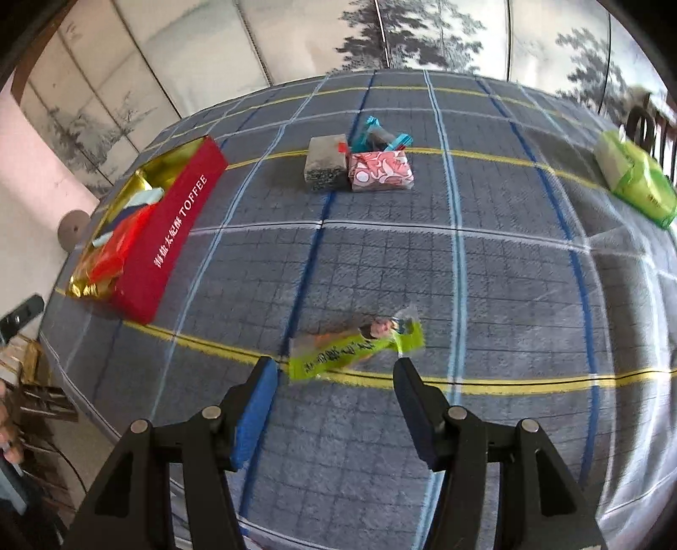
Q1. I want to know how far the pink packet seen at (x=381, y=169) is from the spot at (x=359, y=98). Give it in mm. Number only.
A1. 242

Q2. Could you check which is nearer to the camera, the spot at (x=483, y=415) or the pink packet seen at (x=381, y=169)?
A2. spot at (x=483, y=415)

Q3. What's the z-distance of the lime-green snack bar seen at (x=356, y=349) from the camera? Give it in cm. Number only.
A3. 13.4

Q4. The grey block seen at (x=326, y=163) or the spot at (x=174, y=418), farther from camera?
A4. grey block seen at (x=326, y=163)

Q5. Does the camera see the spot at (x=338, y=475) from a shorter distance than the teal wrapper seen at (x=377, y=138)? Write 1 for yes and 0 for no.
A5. 1

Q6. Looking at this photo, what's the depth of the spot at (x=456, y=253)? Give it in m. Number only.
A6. 0.164

